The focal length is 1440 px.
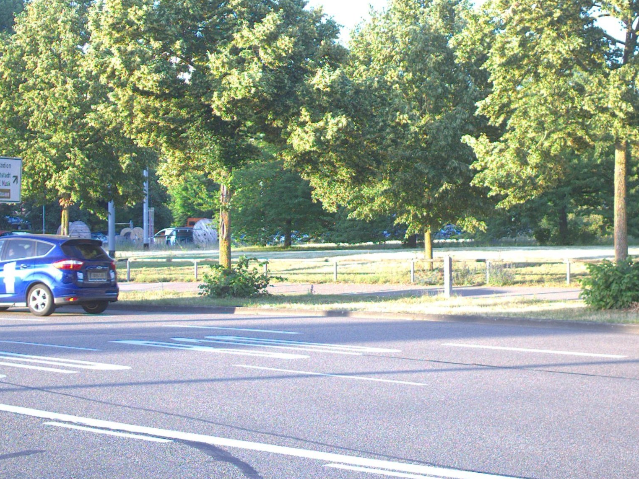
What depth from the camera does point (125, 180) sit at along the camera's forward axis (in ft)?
148

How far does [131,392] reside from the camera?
551 inches

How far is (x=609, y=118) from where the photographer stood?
25.9 metres

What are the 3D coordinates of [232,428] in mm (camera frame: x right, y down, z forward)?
(-690, 1490, 11382)

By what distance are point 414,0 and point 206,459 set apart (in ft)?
99.4

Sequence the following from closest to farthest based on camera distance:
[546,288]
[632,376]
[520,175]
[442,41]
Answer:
[632,376]
[520,175]
[546,288]
[442,41]

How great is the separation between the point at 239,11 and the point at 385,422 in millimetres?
21025

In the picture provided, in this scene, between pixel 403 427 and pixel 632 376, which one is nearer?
pixel 403 427

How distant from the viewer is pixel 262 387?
47.4ft

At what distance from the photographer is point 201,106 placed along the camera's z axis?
32579 millimetres

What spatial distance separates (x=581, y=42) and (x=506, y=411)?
1315 cm

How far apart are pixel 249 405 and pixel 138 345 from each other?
7.28m

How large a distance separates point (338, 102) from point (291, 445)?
21.1 metres

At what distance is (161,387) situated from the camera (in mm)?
14458

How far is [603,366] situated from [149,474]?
933 cm

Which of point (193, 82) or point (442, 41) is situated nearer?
point (193, 82)

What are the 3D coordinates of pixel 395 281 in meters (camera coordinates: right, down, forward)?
(2.01, 1.11, 37.86)

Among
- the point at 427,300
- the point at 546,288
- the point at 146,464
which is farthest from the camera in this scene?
the point at 546,288

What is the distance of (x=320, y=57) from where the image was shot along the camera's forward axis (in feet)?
107

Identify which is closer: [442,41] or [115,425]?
[115,425]

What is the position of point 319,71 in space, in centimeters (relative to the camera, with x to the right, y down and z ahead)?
(1, -380, 3261)

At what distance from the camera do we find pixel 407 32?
127 feet

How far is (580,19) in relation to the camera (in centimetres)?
2485
